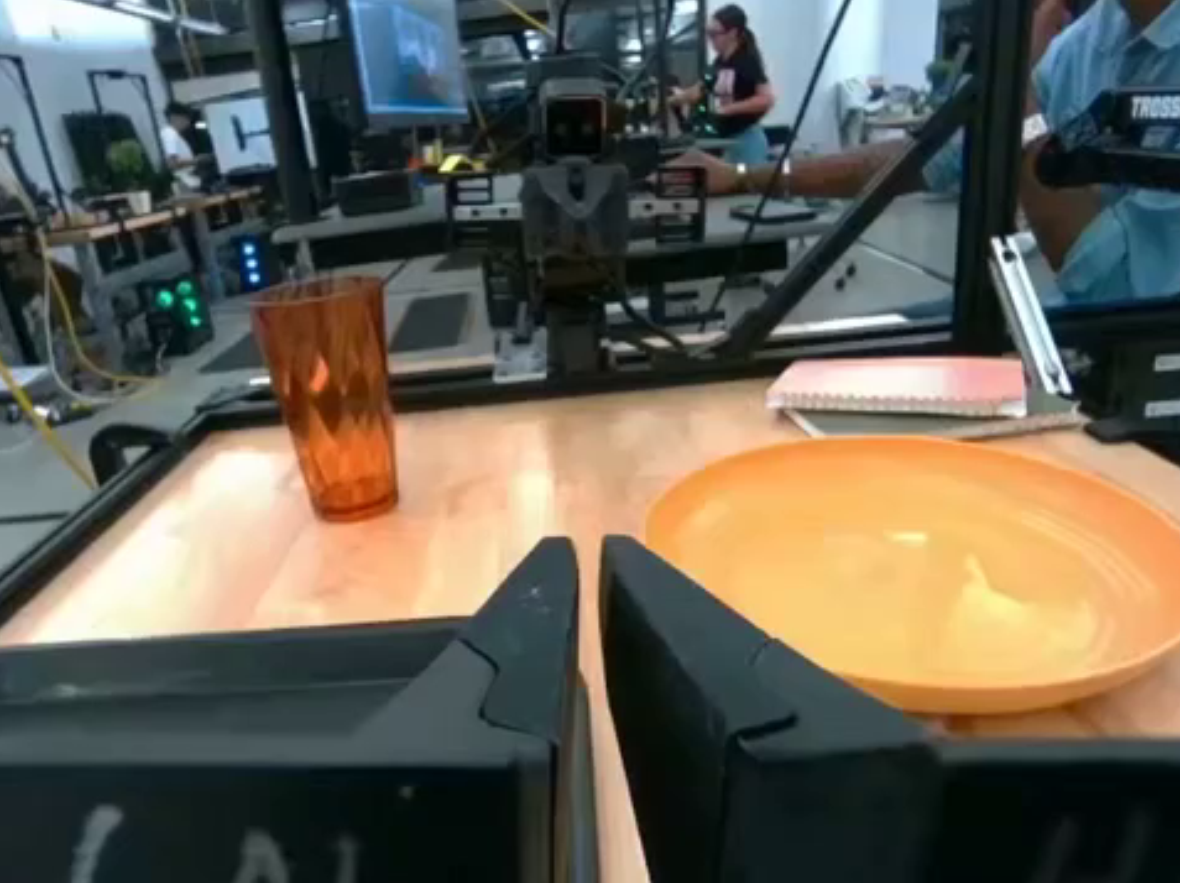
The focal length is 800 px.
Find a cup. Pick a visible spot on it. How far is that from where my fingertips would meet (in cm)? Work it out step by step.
Where the fingertips would meet: pixel (588, 589), depth ≈ 11.0 cm
Cup: pixel (322, 315), depth ≈ 50.8 cm
Ahead = object depth - fingertip depth = 50.8 - 11.0 = 39.8 cm
Right of the fingertips ≈ -13.1 cm
Down from the fingertips ≈ -10.4 cm
Straight-line distance = √(ahead² + right² + down²) = √(39.8² + (-13.1)² + (-10.4)²) = 43.2 cm
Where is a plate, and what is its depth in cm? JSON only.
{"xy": [956, 567], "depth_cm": 43.1}
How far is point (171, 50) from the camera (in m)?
5.56
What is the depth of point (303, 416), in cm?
54.0
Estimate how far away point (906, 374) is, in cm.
67.2
